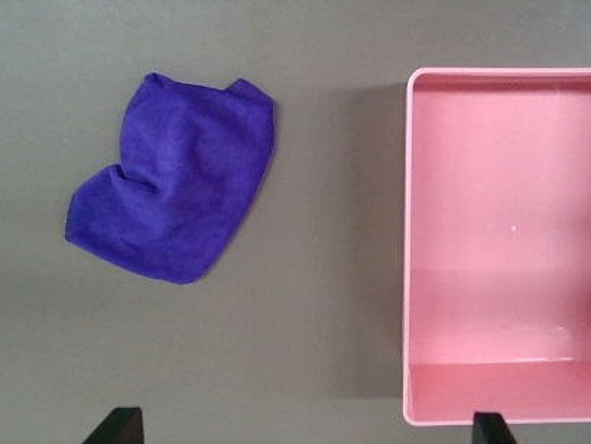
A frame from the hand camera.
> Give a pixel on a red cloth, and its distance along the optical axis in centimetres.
not in frame
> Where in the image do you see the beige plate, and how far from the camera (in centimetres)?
no beige plate visible
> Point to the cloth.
(175, 177)
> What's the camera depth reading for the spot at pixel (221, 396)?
63.1cm
